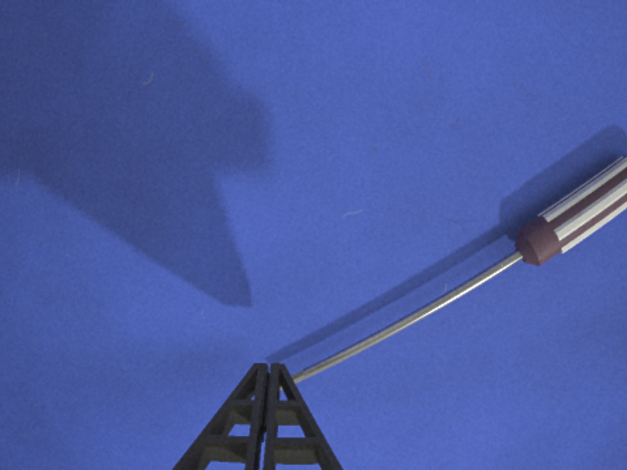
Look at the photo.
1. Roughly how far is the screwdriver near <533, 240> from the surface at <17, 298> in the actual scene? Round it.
Close to 0.16 meters.
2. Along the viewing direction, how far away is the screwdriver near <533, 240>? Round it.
Around 0.09 meters.
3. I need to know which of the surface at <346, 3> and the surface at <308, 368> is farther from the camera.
The surface at <308, 368>, I'd say.
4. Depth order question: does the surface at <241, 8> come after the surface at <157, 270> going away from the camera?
No
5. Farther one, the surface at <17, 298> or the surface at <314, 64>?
The surface at <17, 298> is further.
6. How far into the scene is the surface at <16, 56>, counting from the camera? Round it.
0.09 meters.
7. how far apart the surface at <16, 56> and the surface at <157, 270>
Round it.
Roughly 0.08 meters.
